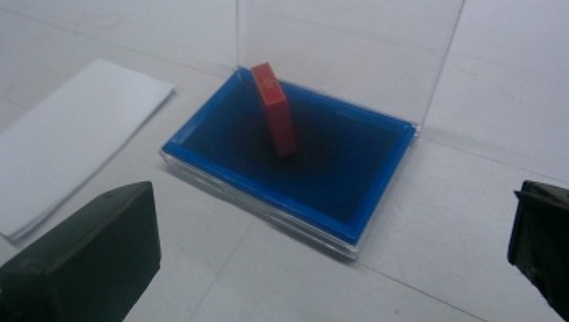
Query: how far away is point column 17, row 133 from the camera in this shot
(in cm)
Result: Its depth is about 27.7 centimeters.
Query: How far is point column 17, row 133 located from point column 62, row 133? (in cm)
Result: Roughly 3.9 centimeters in a straight line.
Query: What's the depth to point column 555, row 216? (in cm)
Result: Somewhere near 7.3 centimeters.
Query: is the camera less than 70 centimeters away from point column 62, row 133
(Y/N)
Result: Y
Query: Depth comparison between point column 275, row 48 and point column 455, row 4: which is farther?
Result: Point column 275, row 48 is more distant.
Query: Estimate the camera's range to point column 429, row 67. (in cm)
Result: Roughly 19.4 centimeters.
